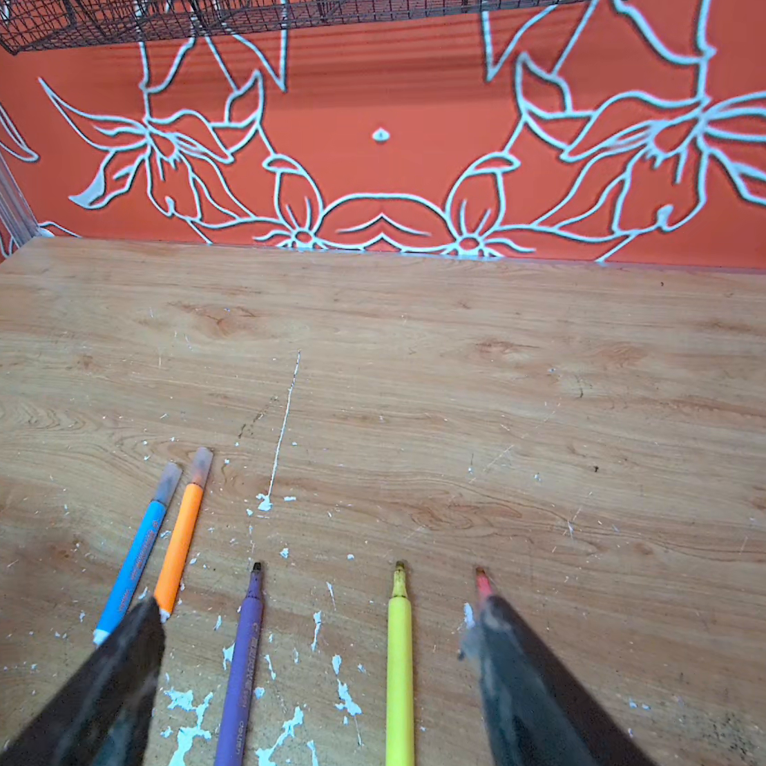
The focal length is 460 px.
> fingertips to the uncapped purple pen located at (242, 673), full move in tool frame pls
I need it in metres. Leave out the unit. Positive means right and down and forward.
[-0.046, +0.209, +0.115]
